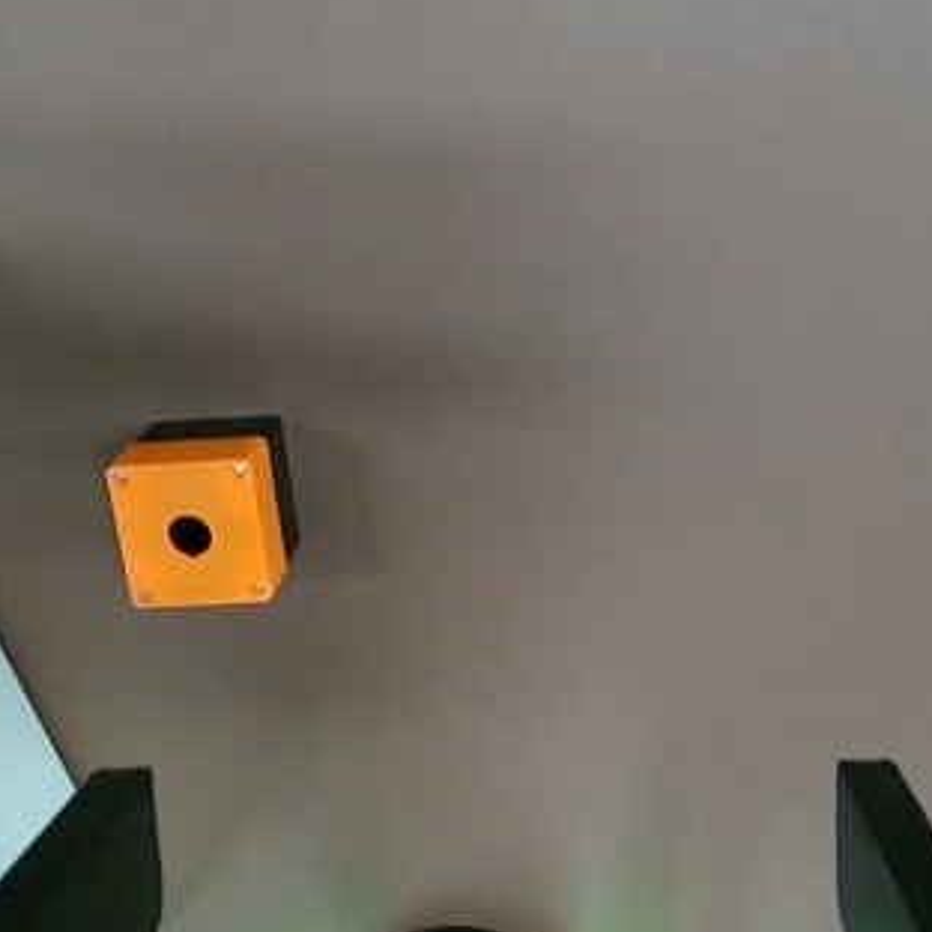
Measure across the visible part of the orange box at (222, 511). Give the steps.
Actual size ≈ 8.9 cm
Edges: (115, 520), (294, 506)
Apparent size = √((294 - 115)² + (520 - 506)²) = 180 px
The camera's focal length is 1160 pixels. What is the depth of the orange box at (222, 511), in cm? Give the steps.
Distance from the camera = focal length × actual size / apparent size = 1160 × 8.9 / 180 = 57.4 cm
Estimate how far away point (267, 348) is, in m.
0.610
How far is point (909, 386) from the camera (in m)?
0.610
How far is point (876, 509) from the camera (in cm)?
63.2
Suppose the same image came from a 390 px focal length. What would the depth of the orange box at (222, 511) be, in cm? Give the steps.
Distance from the camera = focal length × actual size / apparent size = 390 × 8.9 / 180 = 19.3 cm
